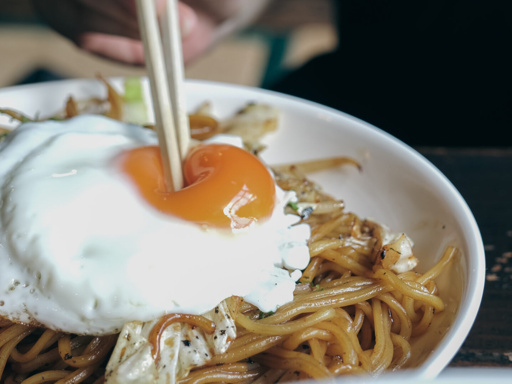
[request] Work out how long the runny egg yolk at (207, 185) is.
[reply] Around 4.5 cm.
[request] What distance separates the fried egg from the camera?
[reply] Around 19.1 cm.
